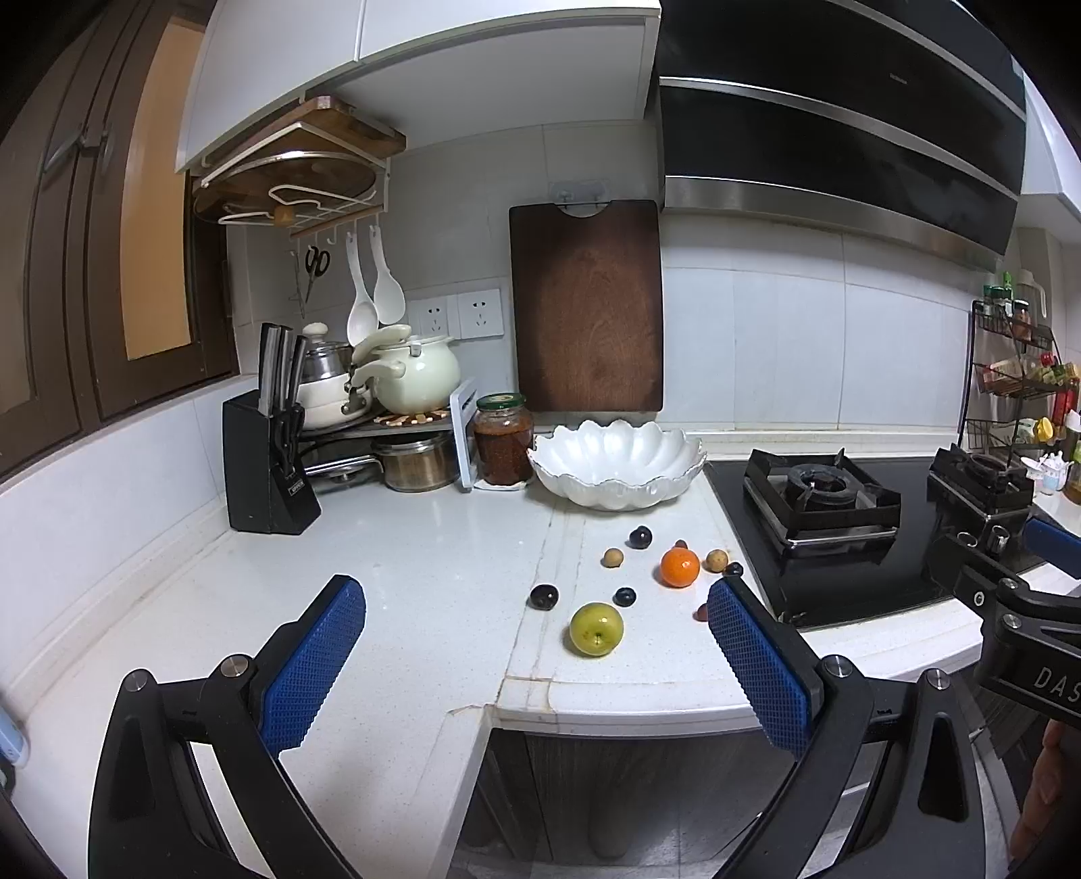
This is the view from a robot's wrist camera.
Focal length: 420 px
Filling the blank in 'the orange tangerine @ (680,566) is to the ___ of the knife block @ (267,467)', which word makes it false, left or right?
A) left
B) right
Answer:
A) left
Suppose the jar @ (504,440) and the green apple @ (596,629) were aligned directly in front of the lens, one behind the other. Which would be hidden, the jar @ (504,440) or the green apple @ (596,629)?
A) the jar
B) the green apple
Answer:
A) the jar
If the black gas hob @ (838,528) and the green apple @ (596,629) swapped places, which one would move leftward in the picture, the black gas hob @ (838,528) or the green apple @ (596,629)?
A) the black gas hob
B) the green apple
Answer:
A) the black gas hob
If a vertical crop line were drawn between the knife block @ (267,467) and the orange tangerine @ (680,566), which side, right or left, should you keep to retain the knife block @ (267,467)?
A) left
B) right
Answer:
A) left
